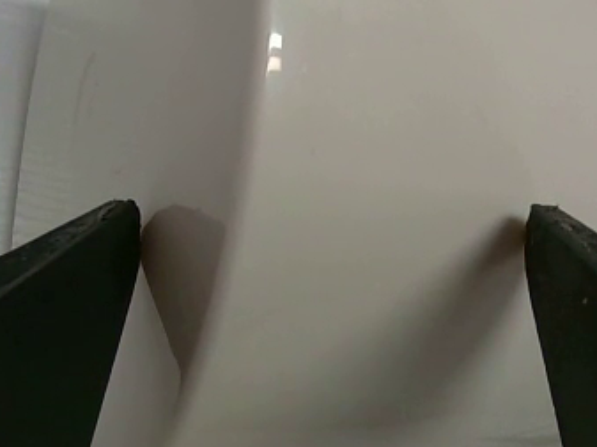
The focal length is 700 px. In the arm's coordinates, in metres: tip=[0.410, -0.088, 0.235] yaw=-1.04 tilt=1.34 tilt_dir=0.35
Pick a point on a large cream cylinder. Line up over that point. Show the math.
Large cream cylinder: at (403, 117)
Where the gripper would land: (328, 219)
Error right in the picture: about -0.003 m
Error up in the picture: about 0.012 m
Picture right, in the arm's axes = (cos(yaw), sin(yaw)) = (cos(-1.04), sin(-1.04)) = (0.506, -0.862)
Picture up, in the arm's axes = (-sin(yaw), cos(yaw)) = (0.862, 0.506)
Move = error right * picture right + error up * picture up = -0.003 * (0.506, -0.862) + 0.012 * (0.862, 0.506) = (0.009, 0.009) m
New position = tip + move = (0.410, -0.088) + (0.009, 0.009) = (0.419, -0.079) m
Length of the move = sqrt(0.009^2 + 0.009^2) = 0.013 m
Already lined up (within 0.02 m)? 0.013 < 0.02, so yes
